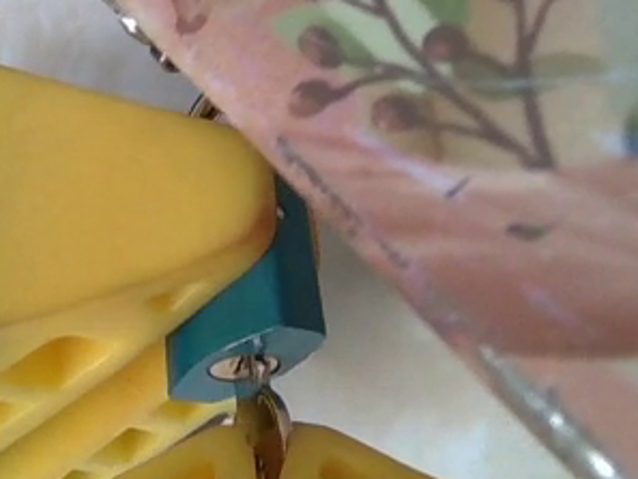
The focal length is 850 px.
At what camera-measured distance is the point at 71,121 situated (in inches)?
3.53

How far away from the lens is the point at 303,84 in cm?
7.2

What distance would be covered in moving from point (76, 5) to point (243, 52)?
24.6 cm

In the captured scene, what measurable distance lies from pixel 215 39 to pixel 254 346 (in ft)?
0.122

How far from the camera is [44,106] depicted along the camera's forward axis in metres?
0.089

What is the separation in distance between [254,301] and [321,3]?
3.8cm

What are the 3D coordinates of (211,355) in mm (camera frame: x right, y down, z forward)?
(-13, 13, 99)

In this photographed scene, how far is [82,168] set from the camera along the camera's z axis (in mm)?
88

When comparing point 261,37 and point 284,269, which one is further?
point 284,269

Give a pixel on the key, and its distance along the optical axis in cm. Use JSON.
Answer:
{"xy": [265, 430], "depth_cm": 9.0}

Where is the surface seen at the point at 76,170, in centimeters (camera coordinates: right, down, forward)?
(-2.6, -0.7, 8.8)

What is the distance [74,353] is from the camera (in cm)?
9.6

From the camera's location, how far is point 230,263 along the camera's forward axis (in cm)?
9.3

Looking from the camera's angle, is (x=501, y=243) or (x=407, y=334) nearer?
(x=501, y=243)

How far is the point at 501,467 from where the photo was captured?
0.493 ft

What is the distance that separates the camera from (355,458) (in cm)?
8.5

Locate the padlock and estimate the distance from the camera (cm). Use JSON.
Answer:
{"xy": [248, 323], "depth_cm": 9.7}

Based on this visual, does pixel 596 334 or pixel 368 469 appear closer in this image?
pixel 596 334
